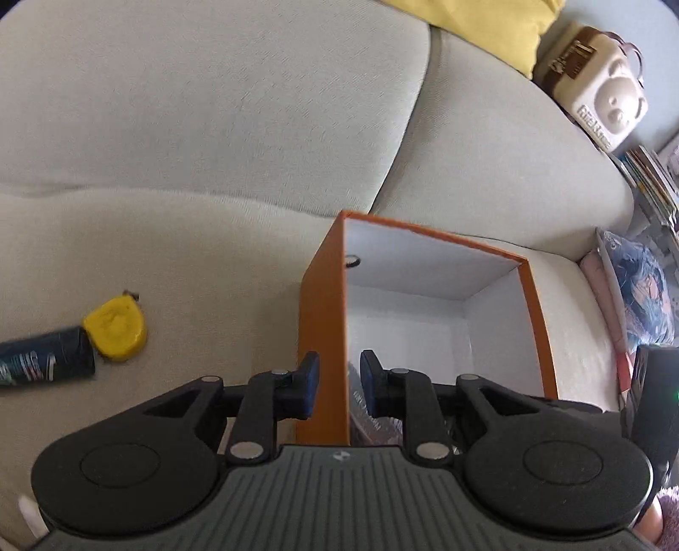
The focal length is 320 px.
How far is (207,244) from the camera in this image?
1.002 ft

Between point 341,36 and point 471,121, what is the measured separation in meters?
0.23

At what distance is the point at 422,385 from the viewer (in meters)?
0.09

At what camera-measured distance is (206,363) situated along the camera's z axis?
24.2 centimetres

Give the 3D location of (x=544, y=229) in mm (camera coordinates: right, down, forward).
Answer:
(439, -108, 629)

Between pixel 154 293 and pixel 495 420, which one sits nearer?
pixel 495 420

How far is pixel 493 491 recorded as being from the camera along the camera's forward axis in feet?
0.14

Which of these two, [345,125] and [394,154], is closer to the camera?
[345,125]

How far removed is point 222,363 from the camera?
0.25m

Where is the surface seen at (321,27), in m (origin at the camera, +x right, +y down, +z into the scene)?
(-0.040, -0.290, 0.280)

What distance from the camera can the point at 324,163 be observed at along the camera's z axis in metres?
0.39

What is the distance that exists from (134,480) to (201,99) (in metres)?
0.36

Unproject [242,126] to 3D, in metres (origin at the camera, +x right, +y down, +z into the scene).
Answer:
(-0.131, -0.173, 0.317)

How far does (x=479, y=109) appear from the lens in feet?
1.34

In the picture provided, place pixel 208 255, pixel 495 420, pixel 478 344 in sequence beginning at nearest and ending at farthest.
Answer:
pixel 495 420 → pixel 208 255 → pixel 478 344

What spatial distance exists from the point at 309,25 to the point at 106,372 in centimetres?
41.2

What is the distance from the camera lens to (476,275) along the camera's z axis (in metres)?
0.34

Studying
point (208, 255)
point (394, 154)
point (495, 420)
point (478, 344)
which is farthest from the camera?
point (394, 154)

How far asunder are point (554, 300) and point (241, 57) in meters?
0.68

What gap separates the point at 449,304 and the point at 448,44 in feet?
1.24

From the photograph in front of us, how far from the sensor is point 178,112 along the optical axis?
27.6cm

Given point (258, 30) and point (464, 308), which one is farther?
point (464, 308)

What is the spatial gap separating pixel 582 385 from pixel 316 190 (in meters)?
0.58
